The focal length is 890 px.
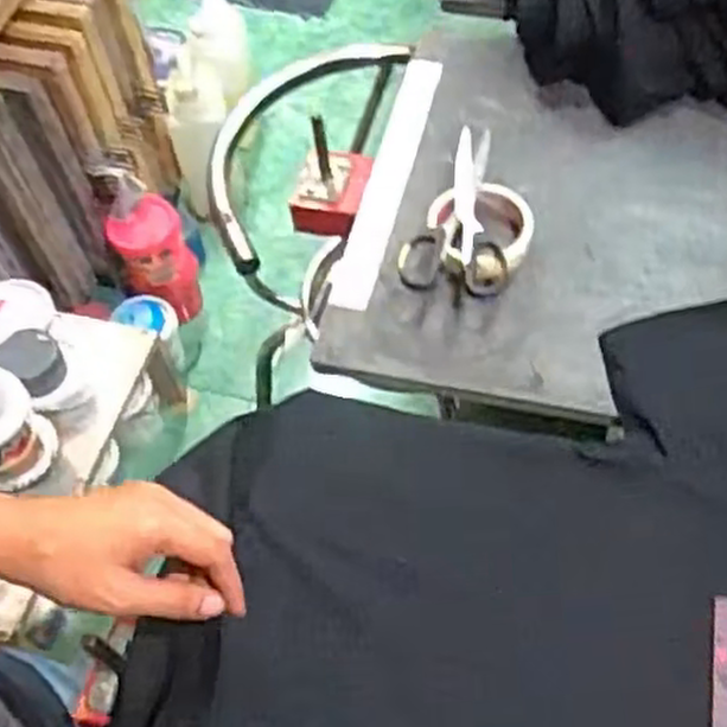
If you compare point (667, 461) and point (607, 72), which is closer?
point (667, 461)

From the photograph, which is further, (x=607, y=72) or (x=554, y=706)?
(x=607, y=72)

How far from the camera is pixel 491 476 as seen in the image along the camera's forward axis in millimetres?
677

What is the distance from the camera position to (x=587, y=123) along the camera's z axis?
88.8 centimetres

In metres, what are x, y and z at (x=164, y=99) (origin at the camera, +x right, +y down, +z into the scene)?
(-0.403, -0.538, 1.867)

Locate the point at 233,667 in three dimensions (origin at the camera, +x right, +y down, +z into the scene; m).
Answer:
(-0.089, 0.213, 0.614)

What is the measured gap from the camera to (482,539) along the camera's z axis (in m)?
0.65

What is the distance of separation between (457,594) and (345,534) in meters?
0.10

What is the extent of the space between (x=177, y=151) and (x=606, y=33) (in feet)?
4.39

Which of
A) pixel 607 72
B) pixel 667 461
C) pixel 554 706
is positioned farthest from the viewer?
pixel 607 72

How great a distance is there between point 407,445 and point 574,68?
1.499 ft

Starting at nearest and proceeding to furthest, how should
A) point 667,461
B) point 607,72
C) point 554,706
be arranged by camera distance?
point 554,706, point 667,461, point 607,72

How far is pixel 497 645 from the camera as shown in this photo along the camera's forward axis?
1.990ft

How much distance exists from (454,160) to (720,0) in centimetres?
29.4

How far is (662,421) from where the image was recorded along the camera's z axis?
2.249 ft

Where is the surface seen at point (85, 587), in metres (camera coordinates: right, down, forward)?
(-0.157, 0.129, 0.510)

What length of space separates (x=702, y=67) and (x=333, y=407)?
19.84 inches

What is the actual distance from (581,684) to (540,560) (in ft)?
0.30

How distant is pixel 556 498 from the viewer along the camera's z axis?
65.5 cm

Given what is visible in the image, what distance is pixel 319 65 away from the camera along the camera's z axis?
1.26 meters

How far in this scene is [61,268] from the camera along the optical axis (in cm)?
172.8

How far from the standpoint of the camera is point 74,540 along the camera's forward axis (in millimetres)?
512
